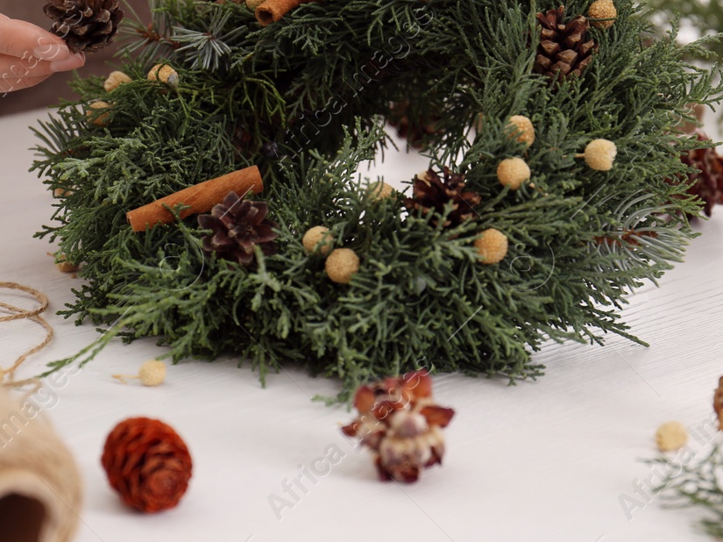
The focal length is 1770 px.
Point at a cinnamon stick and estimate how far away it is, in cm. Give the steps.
Position in the image: (194, 198)
Edges: (129, 222), (260, 174)
Span in pixels = √((260 − 129)² + (222 − 174)²) = 140 px
Physical span ≈ 6.2 cm
Depth = focal length × physical span / span in pixels = 1770 × 6.2 / 140 = 78.4 cm
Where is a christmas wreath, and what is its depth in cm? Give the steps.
Position in the image: (315, 105)
Edges: (40, 235), (719, 72)
Span in pixels = √((719 − 40)² + (235 − 72)²) = 698 px
Physical span ≈ 31.3 cm
Depth = focal length × physical span / span in pixels = 1770 × 31.3 / 698 = 79.4 cm
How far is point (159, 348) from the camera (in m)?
0.778
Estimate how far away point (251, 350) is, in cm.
75.8
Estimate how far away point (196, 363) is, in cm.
76.6
